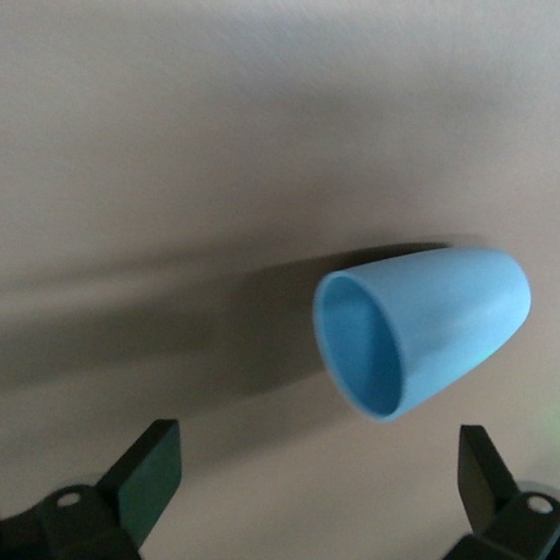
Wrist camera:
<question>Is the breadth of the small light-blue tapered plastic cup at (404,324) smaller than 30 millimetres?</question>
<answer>no</answer>
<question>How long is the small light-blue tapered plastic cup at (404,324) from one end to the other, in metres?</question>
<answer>0.115 metres or so.</answer>
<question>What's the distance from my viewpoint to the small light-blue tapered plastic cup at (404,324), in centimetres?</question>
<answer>I'd estimate 19.5 centimetres.</answer>
